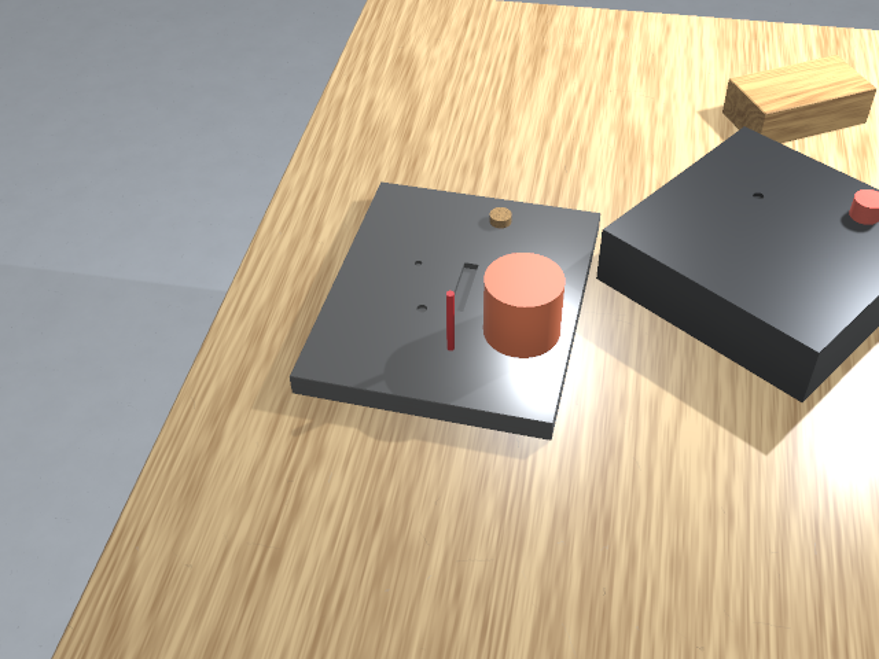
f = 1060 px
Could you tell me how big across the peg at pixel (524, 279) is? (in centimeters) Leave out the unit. 5.3
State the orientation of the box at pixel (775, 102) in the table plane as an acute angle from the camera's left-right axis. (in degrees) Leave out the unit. 20
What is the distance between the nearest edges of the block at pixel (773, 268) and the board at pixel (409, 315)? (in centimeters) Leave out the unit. 0.6
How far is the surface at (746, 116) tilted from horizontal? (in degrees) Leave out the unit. 90
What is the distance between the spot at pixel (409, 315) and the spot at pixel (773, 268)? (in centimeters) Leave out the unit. 25.0
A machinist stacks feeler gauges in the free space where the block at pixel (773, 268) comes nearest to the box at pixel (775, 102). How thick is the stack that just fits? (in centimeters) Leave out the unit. 4.3
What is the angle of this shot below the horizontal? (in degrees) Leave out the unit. 45
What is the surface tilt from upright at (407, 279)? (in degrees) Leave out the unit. 90
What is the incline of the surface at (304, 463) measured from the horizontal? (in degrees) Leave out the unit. 0
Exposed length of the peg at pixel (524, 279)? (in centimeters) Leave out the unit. 4.7
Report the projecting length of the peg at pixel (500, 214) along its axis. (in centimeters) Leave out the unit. 0.7
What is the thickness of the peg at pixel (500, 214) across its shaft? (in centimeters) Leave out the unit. 1.7
